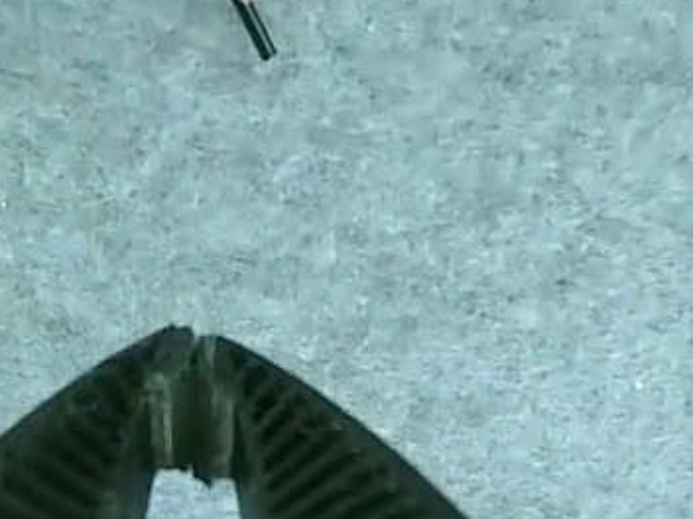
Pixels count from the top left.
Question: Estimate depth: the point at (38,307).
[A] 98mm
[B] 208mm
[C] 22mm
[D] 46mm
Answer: B

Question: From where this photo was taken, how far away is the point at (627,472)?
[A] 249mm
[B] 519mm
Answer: A

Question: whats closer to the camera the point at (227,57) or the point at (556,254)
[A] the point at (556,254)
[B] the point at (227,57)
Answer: B

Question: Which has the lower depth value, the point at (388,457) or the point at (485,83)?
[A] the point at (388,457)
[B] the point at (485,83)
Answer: A

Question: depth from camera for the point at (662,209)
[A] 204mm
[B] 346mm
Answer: A

